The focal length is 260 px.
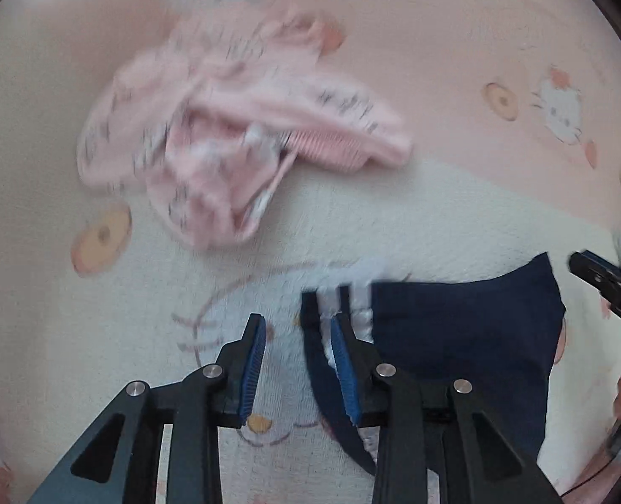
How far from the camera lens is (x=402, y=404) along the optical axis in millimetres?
63

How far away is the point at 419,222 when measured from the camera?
0.172 m

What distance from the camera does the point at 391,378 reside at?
74 mm

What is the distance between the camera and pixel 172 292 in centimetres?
13.9

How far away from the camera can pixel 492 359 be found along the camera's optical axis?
0.131m

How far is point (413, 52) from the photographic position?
0.235 m

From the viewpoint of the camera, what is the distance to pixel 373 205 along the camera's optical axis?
17.4cm

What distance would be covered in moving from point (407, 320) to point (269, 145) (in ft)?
0.444

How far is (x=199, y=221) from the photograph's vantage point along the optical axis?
0.138 meters

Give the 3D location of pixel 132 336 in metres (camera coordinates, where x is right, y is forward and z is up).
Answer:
(-0.109, 0.126, -0.052)

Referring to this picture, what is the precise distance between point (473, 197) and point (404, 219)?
80mm

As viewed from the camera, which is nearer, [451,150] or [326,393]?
[326,393]

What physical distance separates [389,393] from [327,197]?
0.132 meters

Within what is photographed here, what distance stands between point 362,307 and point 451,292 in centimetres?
6.0

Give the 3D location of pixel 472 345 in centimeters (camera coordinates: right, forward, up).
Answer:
(10.3, 13.3, -5.8)

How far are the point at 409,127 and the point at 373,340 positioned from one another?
0.624 feet

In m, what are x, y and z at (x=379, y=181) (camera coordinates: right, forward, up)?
(0.051, 0.182, 0.052)

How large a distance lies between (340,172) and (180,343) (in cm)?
15.4

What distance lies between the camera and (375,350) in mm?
91

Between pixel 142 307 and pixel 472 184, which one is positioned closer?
pixel 142 307

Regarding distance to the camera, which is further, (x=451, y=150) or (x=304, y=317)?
(x=451, y=150)
